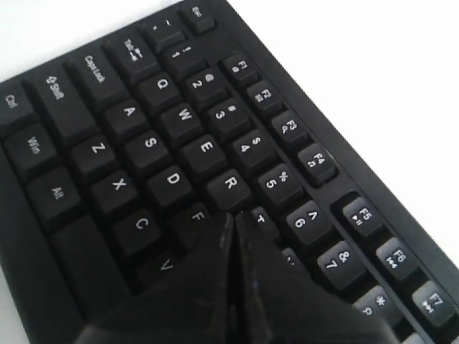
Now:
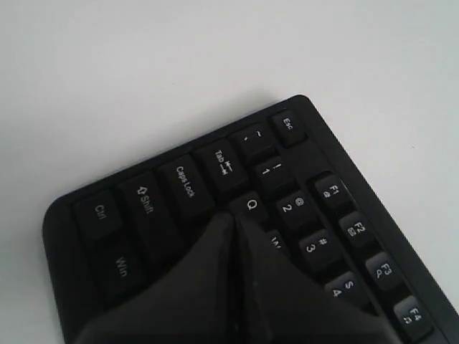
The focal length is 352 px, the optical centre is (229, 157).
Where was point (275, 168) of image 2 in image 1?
[185, 51]
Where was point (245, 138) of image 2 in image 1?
[154, 27]
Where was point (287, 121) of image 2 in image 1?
[196, 9]
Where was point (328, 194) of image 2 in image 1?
[237, 69]
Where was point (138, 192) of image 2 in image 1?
[47, 81]
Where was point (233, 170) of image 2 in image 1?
[143, 56]
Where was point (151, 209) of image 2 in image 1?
[61, 95]
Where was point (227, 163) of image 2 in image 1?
[137, 50]
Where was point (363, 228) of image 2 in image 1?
[270, 94]
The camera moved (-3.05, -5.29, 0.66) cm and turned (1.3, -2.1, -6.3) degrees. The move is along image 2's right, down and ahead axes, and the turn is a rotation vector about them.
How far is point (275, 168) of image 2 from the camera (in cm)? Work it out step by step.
Match in image 1: (185, 51)
Lens distortion: small
Corrected for the turn = (185, 51) rotated by (-1.3, 2.1, 6.3) degrees = (210, 57)
Shift in y = 57 - 168 = -111 px
Pixels from centre = 57 - 157 = -100 px
Depth = (focal length * move down - pixels from centre * move ahead) / shift = (352 * (-5.29) - (-100) * 0.66) / (-111) = (-1862.08 - (-66)) / (-111) = -1796.08 / (-111) = 16.2 cm
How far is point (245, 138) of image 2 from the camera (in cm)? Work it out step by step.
Match in image 1: (154, 27)
Lens distortion: small
Corrected for the turn = (154, 27) rotated by (-1.3, 2.1, 6.3) degrees = (182, 30)
Shift in y = 30 - 138 = -108 px
Pixels from centre = 30 - 157 = -127 px
Depth = (focal length * move down - pixels from centre * move ahead) / shift = (352 * (-5.29) - (-127) * 0.66) / (-108) = (-1862.08 - (-83.82)) / (-108) = -1778.26 / (-108) = 16.5 cm
